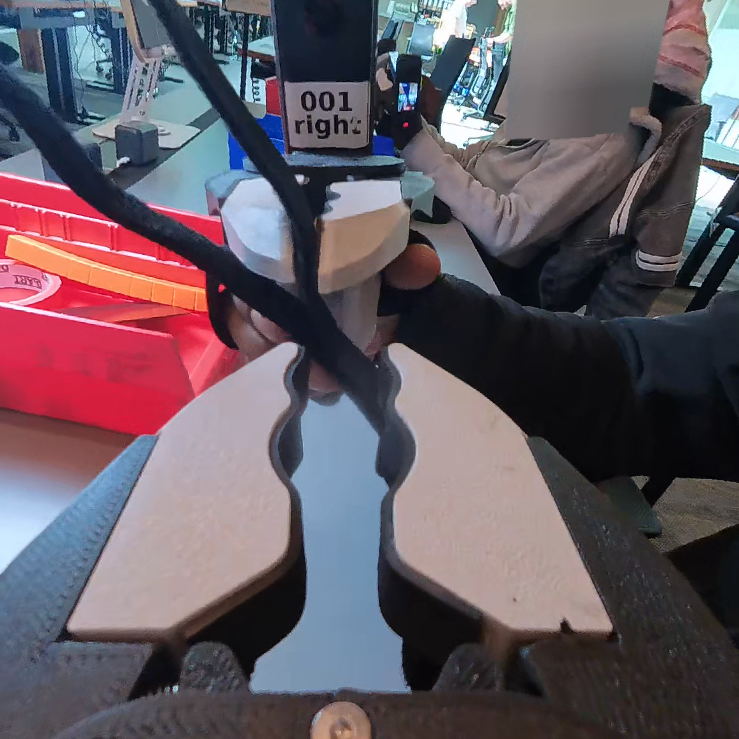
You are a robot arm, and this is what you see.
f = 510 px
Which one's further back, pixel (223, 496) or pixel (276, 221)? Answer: pixel (276, 221)
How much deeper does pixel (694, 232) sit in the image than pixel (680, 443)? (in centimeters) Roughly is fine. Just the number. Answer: 289
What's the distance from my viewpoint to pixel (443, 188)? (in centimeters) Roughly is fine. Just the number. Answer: 99
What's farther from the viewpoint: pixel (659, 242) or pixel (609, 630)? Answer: pixel (659, 242)
